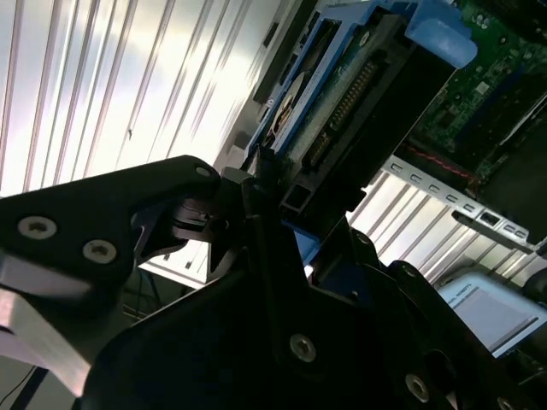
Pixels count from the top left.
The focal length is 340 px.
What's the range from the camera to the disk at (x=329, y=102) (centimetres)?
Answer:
Around 11.9 cm
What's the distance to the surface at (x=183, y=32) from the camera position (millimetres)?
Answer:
Around 412 mm
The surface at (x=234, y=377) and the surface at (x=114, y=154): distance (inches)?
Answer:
Around 19.6 in
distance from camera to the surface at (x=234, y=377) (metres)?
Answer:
Around 0.061 m
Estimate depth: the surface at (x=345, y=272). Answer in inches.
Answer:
Around 4.3 in
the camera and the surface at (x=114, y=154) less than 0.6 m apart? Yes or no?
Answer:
Yes
